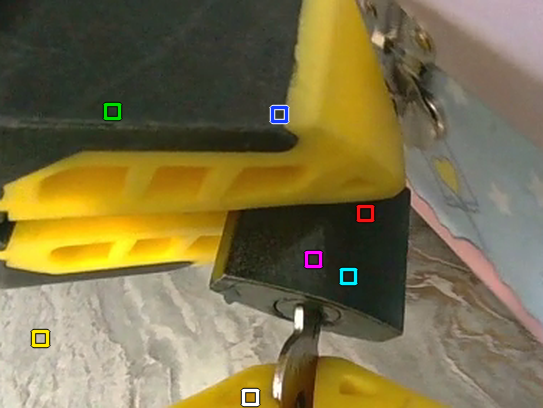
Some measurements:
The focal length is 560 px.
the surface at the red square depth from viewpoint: 0.09 meters
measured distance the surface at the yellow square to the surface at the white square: 0.11 meters
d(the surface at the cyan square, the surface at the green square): 0.05 meters
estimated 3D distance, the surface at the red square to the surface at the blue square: 0.03 meters
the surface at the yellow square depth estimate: 0.17 meters
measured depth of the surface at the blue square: 0.06 meters
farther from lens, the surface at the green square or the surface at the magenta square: The surface at the magenta square
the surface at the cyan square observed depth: 0.09 meters
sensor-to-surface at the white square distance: 0.08 meters
